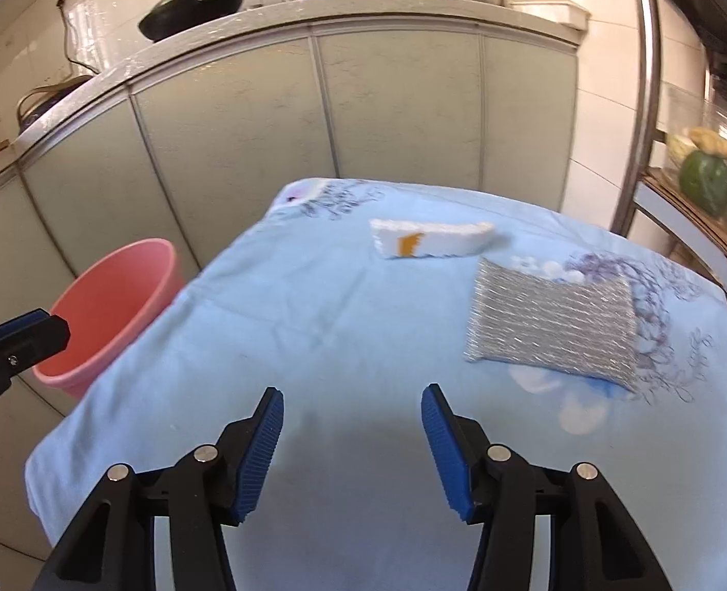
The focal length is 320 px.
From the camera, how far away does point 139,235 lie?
0.633m

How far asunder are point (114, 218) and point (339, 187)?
631 mm

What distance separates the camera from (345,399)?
0.559ft

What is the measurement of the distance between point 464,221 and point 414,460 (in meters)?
0.210

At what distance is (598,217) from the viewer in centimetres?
79.7

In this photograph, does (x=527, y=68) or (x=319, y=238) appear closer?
(x=319, y=238)

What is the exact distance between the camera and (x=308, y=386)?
0.179 m

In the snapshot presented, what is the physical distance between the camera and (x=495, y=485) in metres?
0.066

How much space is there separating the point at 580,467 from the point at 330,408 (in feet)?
0.435

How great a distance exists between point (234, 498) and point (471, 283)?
20.8cm

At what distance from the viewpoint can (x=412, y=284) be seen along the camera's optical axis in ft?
0.761

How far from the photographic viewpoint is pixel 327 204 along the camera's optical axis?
0.322 meters

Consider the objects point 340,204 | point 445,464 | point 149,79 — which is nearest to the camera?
point 445,464

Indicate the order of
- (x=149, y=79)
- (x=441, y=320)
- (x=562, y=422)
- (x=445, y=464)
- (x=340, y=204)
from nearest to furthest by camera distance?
(x=445, y=464) → (x=562, y=422) → (x=441, y=320) → (x=340, y=204) → (x=149, y=79)

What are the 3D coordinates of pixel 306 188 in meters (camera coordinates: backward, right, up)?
(-0.356, -0.066, 0.127)

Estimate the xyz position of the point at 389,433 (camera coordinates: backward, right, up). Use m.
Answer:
(-0.153, 0.014, -0.071)

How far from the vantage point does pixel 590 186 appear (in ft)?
2.579

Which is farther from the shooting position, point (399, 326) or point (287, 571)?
point (399, 326)

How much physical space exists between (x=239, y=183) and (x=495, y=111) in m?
0.669

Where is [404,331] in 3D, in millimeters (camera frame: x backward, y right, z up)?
(-202, 26, -23)

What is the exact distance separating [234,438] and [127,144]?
2.397ft

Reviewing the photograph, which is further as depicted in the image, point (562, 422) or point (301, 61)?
point (301, 61)

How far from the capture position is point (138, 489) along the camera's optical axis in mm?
57
